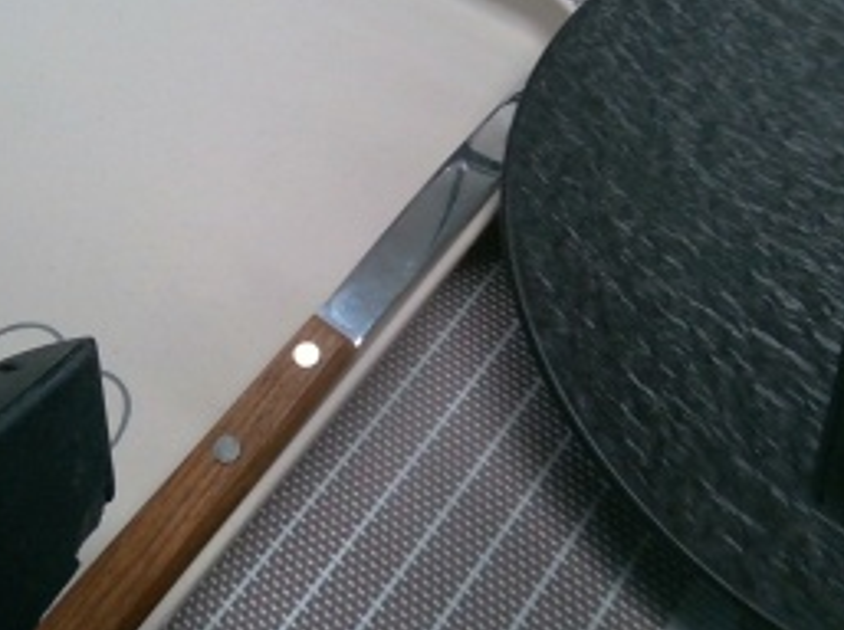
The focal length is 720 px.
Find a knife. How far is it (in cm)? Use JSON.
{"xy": [116, 592], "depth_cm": 14.2}
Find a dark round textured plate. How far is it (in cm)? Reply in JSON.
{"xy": [796, 168], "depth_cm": 18.0}
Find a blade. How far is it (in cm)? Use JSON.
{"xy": [412, 244], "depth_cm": 17.8}
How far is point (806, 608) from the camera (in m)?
0.130
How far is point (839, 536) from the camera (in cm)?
14.0
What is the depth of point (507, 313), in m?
0.180
